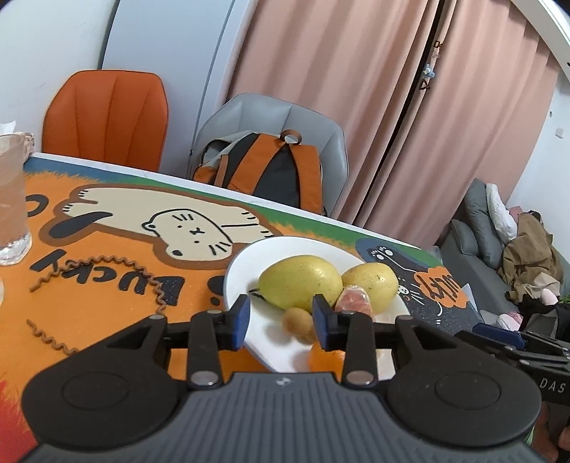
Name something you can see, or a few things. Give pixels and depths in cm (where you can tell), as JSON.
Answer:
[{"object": "glass", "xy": [11, 199]}, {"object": "white plate", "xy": [249, 260], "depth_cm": 27.2}, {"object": "small brown fruit", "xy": [298, 321], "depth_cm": 21.6}, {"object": "orange fruit", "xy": [324, 360], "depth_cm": 19.3}]

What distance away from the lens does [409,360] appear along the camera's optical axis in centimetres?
6.4

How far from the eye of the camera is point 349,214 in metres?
1.706

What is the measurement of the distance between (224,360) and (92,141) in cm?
93.8

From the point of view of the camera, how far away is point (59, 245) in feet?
0.744

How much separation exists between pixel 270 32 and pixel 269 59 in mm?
161

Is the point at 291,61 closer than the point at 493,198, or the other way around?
the point at 291,61

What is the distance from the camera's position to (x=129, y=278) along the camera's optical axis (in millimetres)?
237

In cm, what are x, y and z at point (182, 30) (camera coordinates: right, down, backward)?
(-36.7, -76.6, -70.7)

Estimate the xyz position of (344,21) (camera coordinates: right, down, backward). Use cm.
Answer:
(34.0, -117.5, -106.0)

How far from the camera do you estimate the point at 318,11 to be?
1.028 metres

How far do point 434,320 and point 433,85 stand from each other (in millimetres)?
1523

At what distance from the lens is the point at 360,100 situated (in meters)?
1.325

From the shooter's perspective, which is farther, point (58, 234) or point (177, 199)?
point (177, 199)

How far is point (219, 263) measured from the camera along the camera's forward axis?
30.5 cm

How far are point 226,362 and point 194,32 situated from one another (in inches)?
40.98

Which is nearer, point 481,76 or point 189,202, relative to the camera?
point 189,202

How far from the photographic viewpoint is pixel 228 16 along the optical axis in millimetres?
703
